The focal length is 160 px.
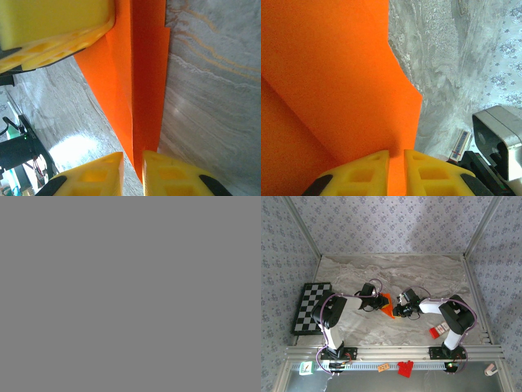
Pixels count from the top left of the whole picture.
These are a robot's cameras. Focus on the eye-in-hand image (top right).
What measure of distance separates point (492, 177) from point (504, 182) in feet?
0.04

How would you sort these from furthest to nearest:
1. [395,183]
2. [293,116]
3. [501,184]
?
[501,184] → [395,183] → [293,116]

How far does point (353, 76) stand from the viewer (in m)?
0.06

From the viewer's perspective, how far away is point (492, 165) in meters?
0.13

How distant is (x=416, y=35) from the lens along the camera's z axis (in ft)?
0.38

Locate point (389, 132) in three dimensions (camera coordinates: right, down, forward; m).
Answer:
(-0.002, 0.019, 0.086)

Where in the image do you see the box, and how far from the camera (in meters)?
(460, 145), 0.376 meters

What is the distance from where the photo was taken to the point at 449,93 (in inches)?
8.74

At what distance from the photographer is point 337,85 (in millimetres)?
60

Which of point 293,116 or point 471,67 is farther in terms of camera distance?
point 471,67

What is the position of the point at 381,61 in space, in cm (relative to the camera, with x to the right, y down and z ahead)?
(-0.5, -1.7, 7.2)

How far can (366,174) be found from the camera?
0.07 metres

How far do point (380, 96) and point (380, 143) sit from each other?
26 mm

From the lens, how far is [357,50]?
61 mm

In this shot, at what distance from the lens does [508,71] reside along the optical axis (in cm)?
56.4

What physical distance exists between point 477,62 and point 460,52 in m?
0.14

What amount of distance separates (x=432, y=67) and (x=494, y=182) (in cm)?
11.5

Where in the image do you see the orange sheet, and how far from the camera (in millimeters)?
[342, 81], 61 millimeters

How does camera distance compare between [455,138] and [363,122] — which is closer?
[363,122]
